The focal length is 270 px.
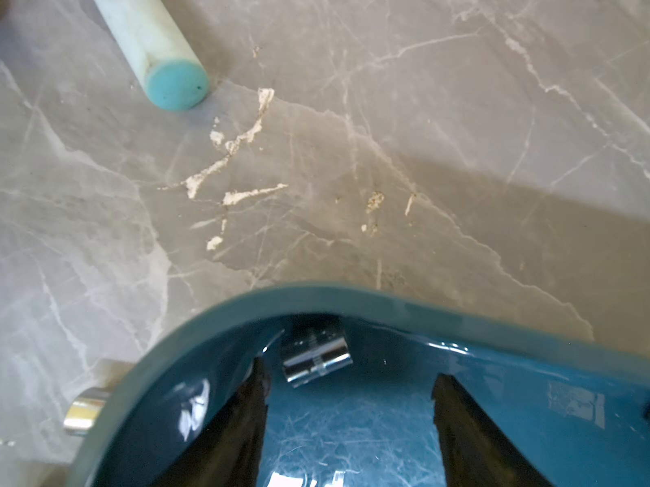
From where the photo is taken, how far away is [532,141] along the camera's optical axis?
0.398 feet

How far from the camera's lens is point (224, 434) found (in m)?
0.07

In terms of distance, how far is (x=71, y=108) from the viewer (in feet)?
0.44

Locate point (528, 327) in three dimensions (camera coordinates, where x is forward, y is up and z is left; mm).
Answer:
(116, -35, -91)

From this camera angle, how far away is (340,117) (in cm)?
12.7

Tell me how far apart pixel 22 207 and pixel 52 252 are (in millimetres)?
24

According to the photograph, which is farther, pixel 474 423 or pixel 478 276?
pixel 478 276

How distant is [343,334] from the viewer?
109 millimetres

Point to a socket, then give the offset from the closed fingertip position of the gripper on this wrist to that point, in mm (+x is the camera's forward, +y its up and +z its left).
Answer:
[315,358], offset (10, 7, 11)

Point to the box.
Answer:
(376, 297)

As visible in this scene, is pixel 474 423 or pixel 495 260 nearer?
pixel 474 423

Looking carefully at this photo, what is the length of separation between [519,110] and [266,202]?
12.7cm

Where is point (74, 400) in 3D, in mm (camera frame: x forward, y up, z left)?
(115, -57, 96)

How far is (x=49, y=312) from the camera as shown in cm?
12.8

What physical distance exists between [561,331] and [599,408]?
0.03 m

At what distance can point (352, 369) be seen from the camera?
0.380 ft

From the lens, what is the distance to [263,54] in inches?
5.16

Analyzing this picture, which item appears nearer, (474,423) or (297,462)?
(474,423)
